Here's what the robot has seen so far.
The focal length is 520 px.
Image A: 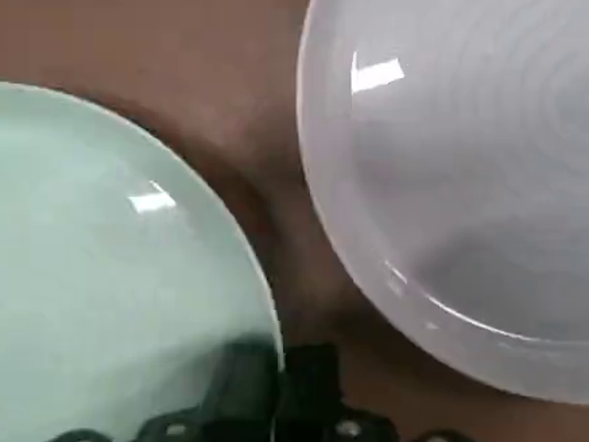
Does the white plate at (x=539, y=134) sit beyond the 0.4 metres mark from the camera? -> No
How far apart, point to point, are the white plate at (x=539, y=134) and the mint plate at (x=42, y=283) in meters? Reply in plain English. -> Just about 0.169 metres.
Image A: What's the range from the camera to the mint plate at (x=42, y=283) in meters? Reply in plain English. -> I'd say 0.175 metres.
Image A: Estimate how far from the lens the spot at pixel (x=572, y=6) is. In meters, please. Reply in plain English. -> About 0.156 metres.
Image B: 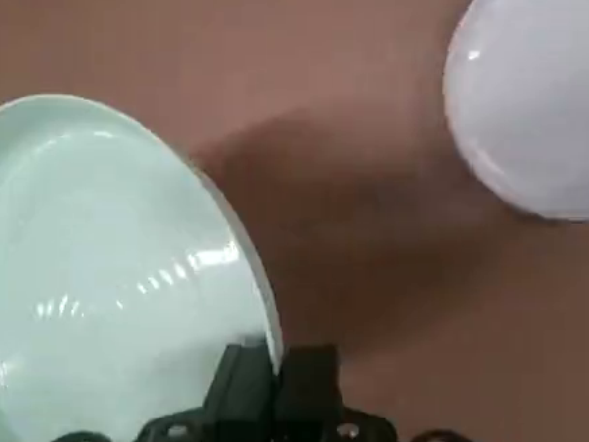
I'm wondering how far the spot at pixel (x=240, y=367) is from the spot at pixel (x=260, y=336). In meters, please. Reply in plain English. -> They're about 0.025 metres apart.
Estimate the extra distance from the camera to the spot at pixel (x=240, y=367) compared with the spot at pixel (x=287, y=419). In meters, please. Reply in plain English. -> Something like 0.022 metres.
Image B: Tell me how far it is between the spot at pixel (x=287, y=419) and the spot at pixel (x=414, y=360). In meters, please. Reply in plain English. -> Best guess: 0.313 metres.
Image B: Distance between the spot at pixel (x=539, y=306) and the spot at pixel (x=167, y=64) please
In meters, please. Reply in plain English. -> The distance is about 0.331 metres.
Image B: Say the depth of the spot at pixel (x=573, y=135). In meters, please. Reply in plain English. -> Depth: 0.348 metres.
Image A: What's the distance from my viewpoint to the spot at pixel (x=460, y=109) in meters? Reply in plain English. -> Estimated at 0.163 metres.
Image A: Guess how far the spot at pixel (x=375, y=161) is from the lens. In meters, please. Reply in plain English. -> Roughly 0.166 metres from the viewpoint.
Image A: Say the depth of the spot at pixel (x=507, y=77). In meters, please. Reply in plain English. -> Approximately 0.160 metres.
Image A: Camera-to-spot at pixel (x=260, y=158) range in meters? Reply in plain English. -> Its depth is about 0.171 metres.
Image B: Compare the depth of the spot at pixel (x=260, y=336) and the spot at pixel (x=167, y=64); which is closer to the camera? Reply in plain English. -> The spot at pixel (x=260, y=336), by the look of it.
